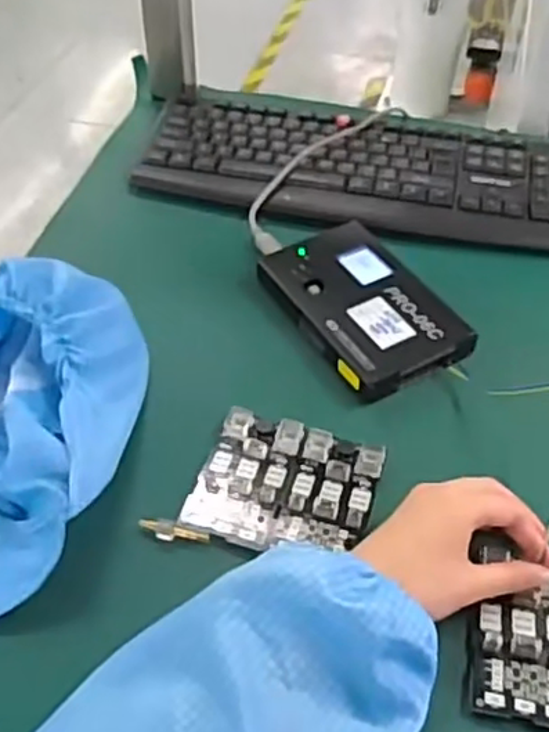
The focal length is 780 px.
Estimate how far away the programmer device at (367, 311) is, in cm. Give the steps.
Edges: (259, 260), (475, 345)
Real size ≈ 18.2 cm
Size in pixels = √((475 - 259)² + (345 - 260)²) = 232 px
Distance = focal length × real size / size in pixels = 780 × 18.2 / 232 = 61.2 cm
